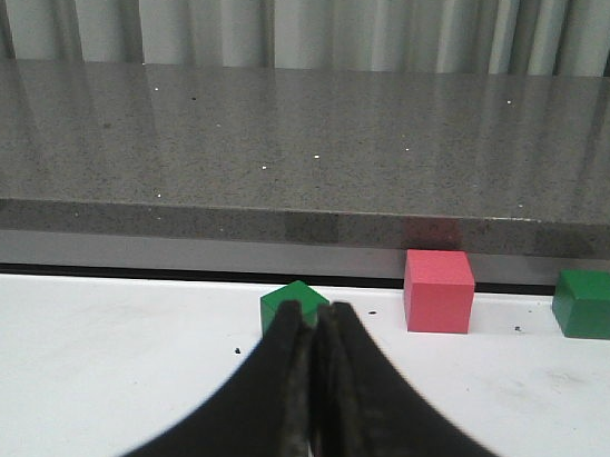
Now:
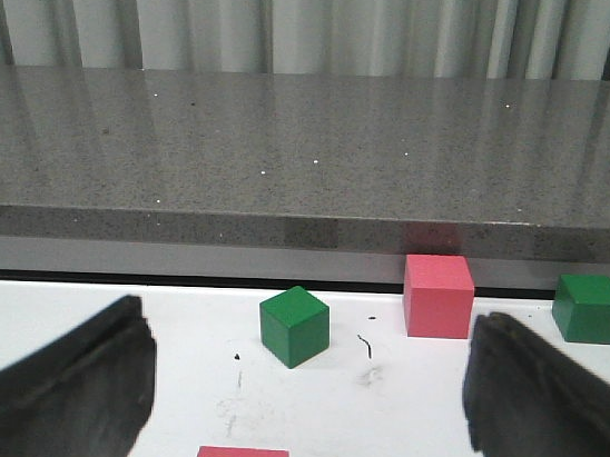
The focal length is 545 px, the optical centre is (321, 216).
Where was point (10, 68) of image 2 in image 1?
[11, 62]
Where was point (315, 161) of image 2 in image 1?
[316, 156]
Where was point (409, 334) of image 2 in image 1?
[409, 328]
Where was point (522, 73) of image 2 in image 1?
[524, 70]
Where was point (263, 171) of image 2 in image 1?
[264, 166]
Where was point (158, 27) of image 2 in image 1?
[159, 21]
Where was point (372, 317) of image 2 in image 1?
[372, 312]
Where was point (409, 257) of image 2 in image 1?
[409, 252]
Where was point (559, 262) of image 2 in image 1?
[559, 258]
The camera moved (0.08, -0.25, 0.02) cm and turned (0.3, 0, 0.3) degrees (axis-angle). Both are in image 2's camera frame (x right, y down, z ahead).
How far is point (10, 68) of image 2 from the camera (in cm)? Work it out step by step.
Match in image 1: (11, 62)
Lens distortion: small
With the camera's turn undone = (11, 62) rotated by (-0.3, 0, -0.3) degrees = (11, 67)
Parallax in x = 11 - 10 = 1 px, too small to triangulate
Estimated depth: about 114.3 cm
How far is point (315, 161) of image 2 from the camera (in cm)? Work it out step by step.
Match in image 1: (316, 156)
Lens distortion: small
With the camera's turn undone = (316, 156) rotated by (-0.3, 0, -0.3) degrees = (316, 159)
Parallax in y = 159 - 161 = -2 px, too small to triangulate
Estimated depth: about 70.4 cm
